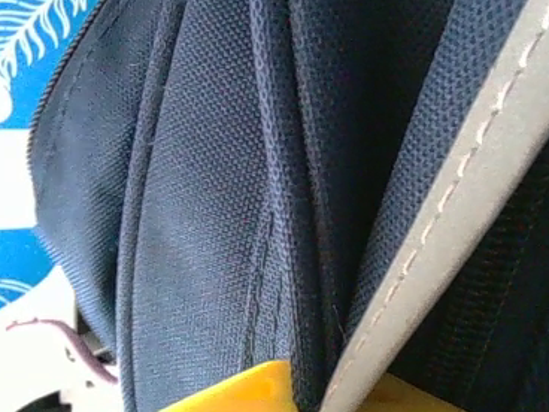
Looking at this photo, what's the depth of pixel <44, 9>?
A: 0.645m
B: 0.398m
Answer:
A
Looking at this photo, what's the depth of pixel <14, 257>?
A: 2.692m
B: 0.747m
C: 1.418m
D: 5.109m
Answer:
B
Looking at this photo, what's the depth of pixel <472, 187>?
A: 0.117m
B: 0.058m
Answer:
B
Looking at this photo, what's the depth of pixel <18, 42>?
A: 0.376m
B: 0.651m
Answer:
B
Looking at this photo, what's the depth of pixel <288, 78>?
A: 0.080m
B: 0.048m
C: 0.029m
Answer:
A
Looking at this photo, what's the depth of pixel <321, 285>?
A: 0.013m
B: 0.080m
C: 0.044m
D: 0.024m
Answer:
B
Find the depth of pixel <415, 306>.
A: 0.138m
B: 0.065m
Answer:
B
